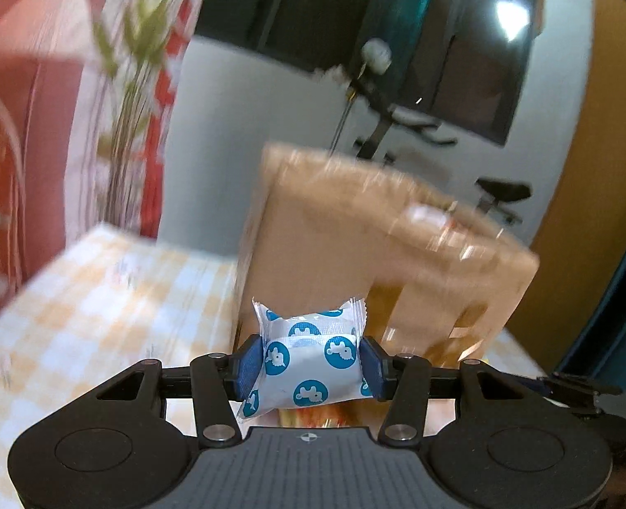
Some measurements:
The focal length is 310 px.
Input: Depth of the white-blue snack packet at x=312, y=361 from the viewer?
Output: ~14.0 cm.
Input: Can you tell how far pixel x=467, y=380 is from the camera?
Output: ~7.5 cm.
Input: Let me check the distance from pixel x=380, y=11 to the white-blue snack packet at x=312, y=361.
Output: ~218.3 cm.
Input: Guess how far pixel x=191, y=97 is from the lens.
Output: ~96.8 cm.
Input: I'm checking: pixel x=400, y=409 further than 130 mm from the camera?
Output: No.
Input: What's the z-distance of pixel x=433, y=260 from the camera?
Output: ~23.8 cm.
